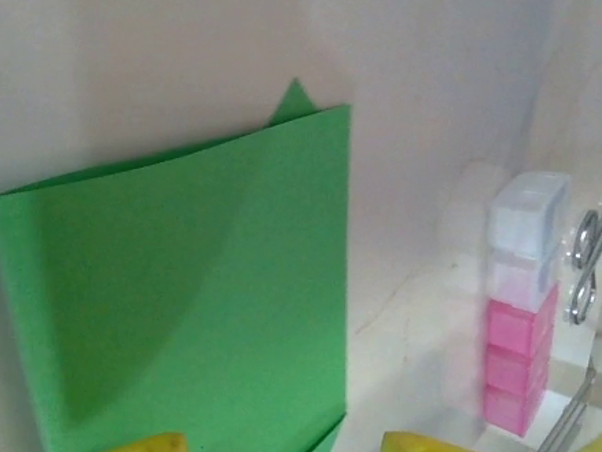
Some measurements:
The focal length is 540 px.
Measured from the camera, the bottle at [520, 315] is 26.1 cm away.
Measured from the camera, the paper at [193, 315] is 11.3 cm away.
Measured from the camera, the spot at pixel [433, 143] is 18.9 cm away.
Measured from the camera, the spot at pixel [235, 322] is 12.4 cm away.
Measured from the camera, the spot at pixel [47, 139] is 8.3 cm away.
